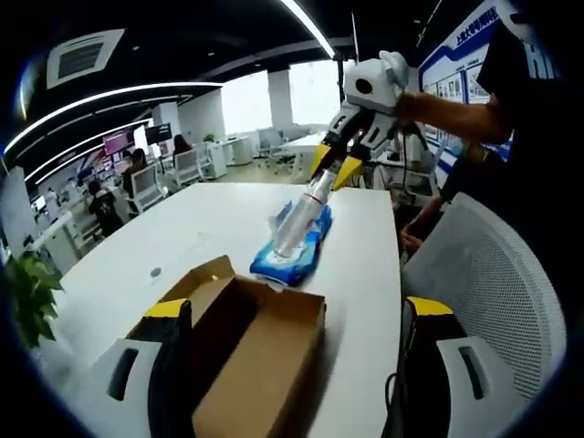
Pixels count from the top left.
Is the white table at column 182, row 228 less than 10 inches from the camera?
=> No.
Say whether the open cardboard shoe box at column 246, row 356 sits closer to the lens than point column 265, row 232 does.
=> Yes.
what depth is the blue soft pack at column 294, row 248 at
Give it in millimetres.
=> About 243 millimetres.
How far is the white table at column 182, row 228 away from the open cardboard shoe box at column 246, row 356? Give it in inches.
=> About 21.7 inches.
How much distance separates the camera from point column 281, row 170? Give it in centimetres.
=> About 396.0 centimetres.
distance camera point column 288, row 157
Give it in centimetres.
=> About 403.0 centimetres.
